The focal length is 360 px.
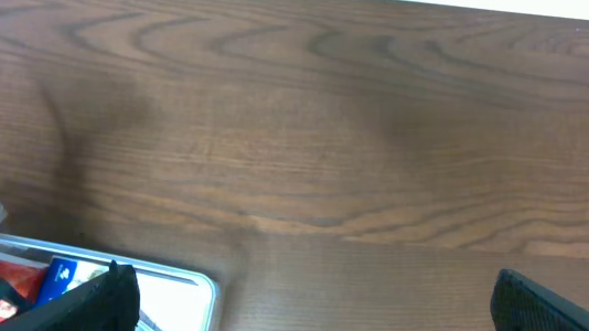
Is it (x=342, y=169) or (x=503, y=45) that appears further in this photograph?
(x=503, y=45)

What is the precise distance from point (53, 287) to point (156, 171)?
15.7 centimetres

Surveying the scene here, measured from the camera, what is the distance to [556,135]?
45.4 centimetres

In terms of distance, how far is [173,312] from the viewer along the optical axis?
0.377 m

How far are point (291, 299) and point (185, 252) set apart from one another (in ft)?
0.439

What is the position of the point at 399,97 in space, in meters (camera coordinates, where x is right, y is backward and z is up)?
(0.141, -0.471, 0.091)

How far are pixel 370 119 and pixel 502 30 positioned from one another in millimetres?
246

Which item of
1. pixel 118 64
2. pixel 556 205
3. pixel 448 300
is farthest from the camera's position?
pixel 118 64

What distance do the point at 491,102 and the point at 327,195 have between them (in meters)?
0.259

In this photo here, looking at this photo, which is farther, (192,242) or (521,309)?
(192,242)

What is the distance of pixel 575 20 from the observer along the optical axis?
501 mm

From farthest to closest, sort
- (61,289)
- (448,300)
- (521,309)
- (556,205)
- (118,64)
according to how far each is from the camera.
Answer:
1. (118,64)
2. (556,205)
3. (448,300)
4. (61,289)
5. (521,309)

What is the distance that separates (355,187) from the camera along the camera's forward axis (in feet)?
1.441

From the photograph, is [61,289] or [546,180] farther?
[546,180]

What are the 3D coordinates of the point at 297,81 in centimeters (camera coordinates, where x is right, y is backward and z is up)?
(0.4, -47.9, 11.3)

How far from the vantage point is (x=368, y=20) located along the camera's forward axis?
1.652 ft

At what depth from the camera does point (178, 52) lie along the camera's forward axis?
0.493 m

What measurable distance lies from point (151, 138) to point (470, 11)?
47.9cm

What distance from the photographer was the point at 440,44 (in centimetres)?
49.2

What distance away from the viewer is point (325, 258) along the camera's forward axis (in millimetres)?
417

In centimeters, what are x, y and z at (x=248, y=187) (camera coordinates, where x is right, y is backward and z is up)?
(-5.5, -44.1, -2.6)

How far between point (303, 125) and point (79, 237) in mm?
297

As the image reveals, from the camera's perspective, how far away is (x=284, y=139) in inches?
18.00
